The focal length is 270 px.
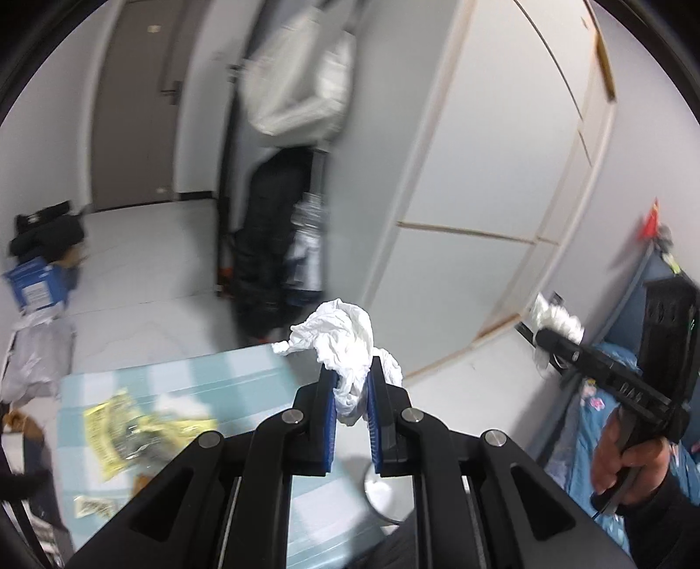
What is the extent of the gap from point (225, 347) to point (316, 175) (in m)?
0.744

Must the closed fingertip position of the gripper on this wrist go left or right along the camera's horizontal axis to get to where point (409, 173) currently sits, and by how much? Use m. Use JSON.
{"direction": "right", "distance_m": 0.088}

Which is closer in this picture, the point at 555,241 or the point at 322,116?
the point at 322,116

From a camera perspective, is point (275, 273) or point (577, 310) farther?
point (577, 310)

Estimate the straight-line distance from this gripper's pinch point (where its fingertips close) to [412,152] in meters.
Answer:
0.330

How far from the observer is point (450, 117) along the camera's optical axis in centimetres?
32.2

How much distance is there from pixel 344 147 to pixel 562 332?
46.0cm

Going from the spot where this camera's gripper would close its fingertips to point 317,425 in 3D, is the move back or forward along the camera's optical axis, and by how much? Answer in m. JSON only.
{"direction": "back", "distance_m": 0.060}

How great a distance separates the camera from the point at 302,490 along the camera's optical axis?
11.52 inches

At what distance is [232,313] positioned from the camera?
1.104 meters

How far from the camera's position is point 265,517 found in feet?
0.129

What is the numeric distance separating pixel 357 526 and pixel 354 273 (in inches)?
16.28

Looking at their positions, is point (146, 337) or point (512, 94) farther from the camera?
point (146, 337)

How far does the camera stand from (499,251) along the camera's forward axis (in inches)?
27.76

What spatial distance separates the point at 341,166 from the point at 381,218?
0.499 feet

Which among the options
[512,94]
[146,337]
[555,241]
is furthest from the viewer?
[555,241]

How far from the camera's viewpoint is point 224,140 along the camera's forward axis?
0.738 meters

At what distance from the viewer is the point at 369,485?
1.633 ft

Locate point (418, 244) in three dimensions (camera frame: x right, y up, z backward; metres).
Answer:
(0.126, 0.098, -0.474)

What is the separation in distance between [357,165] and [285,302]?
0.326 meters

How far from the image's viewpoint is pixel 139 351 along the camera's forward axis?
784 millimetres

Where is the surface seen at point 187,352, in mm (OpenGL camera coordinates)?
(-610, -202, -869)

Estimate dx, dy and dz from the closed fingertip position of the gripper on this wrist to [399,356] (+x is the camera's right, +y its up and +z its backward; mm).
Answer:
(142, -129, -614)

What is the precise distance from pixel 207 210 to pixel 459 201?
80.05 inches

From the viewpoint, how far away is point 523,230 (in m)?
0.729

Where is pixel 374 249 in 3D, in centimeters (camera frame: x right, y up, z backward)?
(4.1, 8.0, -43.2)

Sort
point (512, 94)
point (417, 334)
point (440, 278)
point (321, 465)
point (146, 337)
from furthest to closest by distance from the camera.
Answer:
point (146, 337) > point (417, 334) > point (440, 278) > point (512, 94) > point (321, 465)
